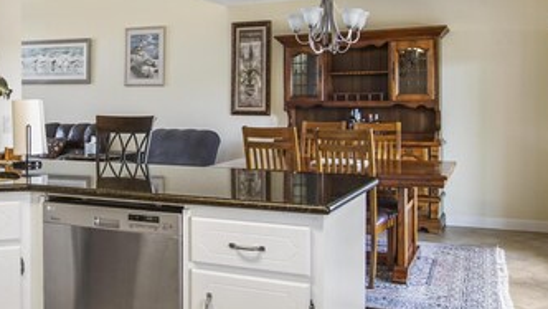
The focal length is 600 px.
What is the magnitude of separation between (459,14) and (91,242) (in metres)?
5.07

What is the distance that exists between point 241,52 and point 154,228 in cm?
510

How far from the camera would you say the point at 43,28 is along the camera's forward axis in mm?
7685

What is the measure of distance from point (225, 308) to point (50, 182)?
0.84m

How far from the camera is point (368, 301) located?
12.7 feet

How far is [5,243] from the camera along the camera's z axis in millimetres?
2213

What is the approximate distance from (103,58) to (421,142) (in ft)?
13.1

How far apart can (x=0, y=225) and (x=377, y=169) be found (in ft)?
8.81

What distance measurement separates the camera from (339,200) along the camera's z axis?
1.99m

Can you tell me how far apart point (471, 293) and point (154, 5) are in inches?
194

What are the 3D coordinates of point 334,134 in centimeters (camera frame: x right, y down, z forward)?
(39, -14, 411)

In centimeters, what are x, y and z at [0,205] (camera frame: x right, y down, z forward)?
(-103, 20, 219)

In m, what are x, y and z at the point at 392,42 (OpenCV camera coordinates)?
(1.15, -1.12, 6.12)

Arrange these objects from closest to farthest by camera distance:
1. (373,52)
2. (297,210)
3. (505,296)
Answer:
1. (297,210)
2. (505,296)
3. (373,52)

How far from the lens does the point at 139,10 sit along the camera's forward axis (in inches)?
286

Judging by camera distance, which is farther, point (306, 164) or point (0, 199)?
point (306, 164)

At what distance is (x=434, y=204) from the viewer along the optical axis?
5.94 meters

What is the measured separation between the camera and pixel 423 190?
595cm

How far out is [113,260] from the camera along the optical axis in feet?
7.03

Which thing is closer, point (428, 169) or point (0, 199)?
point (0, 199)

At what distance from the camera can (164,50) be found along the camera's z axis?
23.7 ft

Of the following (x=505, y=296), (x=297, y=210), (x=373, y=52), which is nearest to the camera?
(x=297, y=210)

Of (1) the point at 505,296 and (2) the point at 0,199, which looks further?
(1) the point at 505,296
